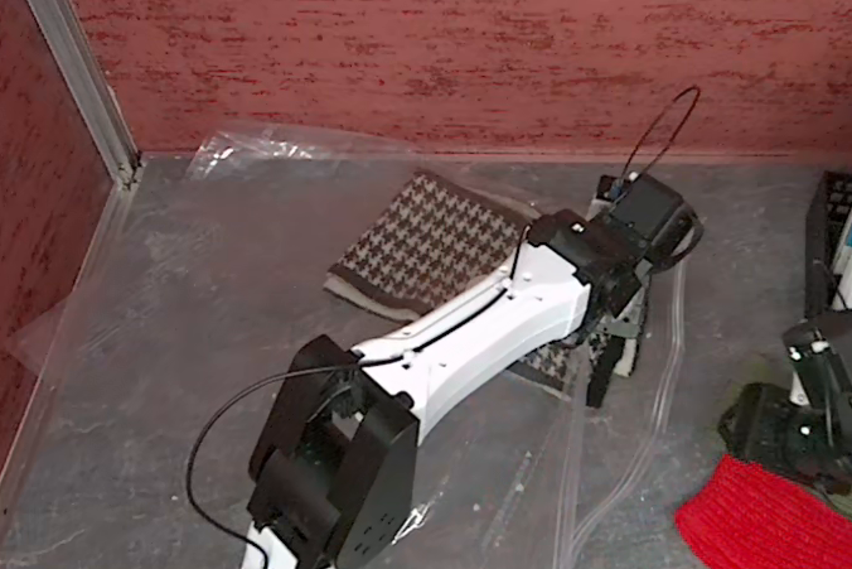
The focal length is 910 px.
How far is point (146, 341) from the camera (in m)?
1.04
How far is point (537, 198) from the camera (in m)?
1.16
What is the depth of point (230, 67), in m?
1.15
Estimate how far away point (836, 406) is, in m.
0.64
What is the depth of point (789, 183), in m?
1.22
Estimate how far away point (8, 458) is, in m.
1.01
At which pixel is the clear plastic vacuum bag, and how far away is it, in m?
(272, 242), 1.120 m
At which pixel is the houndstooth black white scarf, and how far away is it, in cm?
(435, 237), 111.8 cm
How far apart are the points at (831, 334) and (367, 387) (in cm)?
32.1
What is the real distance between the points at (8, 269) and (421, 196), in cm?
47.5
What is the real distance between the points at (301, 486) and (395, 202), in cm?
61.5
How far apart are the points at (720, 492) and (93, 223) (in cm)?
87.0
